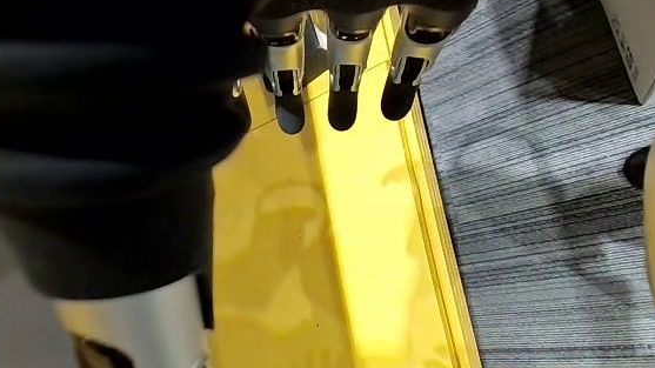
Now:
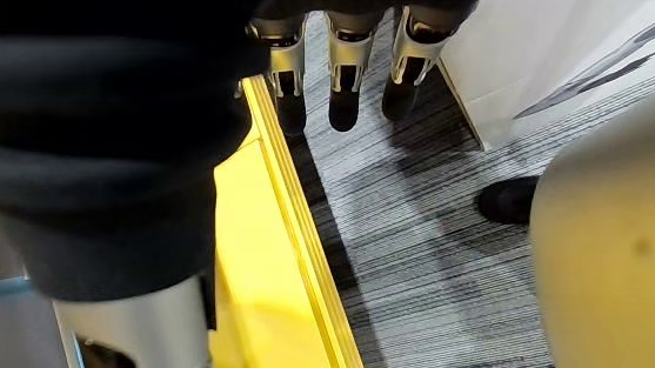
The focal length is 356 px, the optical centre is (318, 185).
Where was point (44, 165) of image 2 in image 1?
on the gripper
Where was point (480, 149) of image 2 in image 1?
[637, 103]
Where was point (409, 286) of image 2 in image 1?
[519, 252]
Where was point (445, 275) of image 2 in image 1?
[567, 245]
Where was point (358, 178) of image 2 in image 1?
[474, 129]
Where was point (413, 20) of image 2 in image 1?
on the gripper
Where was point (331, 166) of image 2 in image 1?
[442, 115]
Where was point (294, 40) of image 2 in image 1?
on the gripper
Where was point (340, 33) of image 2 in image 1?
on the gripper
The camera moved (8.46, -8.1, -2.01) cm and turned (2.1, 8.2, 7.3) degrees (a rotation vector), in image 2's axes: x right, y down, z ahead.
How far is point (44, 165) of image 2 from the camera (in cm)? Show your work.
Same point in image 1: it moves with the camera, so can't triangulate
Depth by eye ≈ 5.1 cm
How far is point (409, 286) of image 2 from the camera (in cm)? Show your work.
Same point in image 1: (519, 252)
Lens distortion: small
With the camera's turn undone = (519, 252) rotated by (-2.1, -8.2, -7.3) degrees = (465, 239)
Disparity in x = 465 - 409 = 56 px
Pixels from centre = 465 - 318 = 147 px
Depth = (focal length · move right - pixels from centre · move ahead) / disparity = (356 · 8.46 - 147 · (-2.01)) / 56 = (3011.76 - (-295.47)) / 56 = 3307.23 / 56 = 59.1 cm
